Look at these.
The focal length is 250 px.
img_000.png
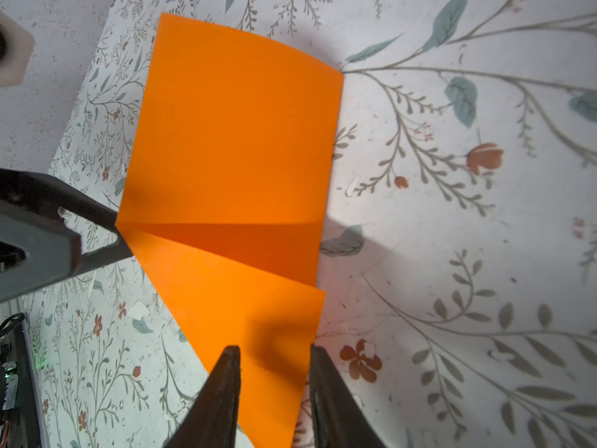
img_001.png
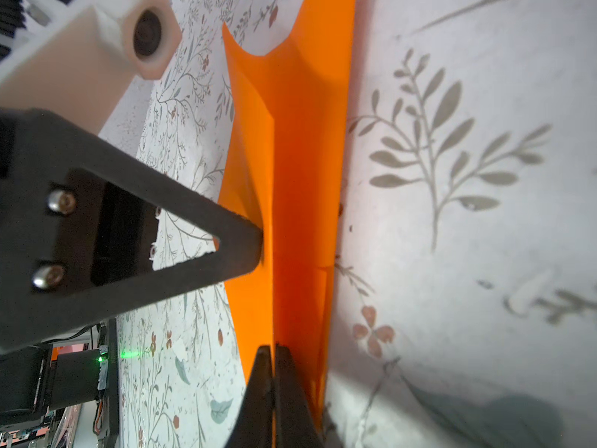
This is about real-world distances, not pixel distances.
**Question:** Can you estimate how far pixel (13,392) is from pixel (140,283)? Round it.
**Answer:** 14 inches.

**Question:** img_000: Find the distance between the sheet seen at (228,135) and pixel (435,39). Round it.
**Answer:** 4 inches.

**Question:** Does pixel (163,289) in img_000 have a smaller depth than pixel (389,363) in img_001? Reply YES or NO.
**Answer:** NO.

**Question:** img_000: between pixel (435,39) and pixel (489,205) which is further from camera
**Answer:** Pixel (435,39).

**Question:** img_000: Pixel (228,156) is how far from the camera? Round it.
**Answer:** 5 inches.

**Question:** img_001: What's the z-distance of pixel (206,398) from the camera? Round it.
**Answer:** 6 inches.

